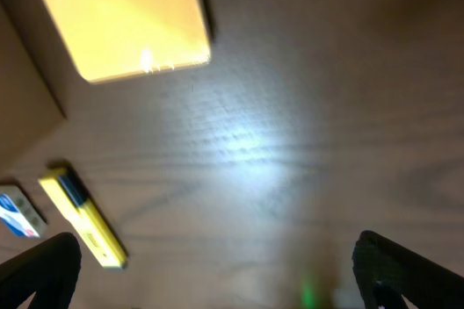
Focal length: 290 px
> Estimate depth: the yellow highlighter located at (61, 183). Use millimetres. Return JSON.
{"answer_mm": 215}
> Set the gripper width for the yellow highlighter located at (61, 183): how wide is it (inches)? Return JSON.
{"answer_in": 0.9}
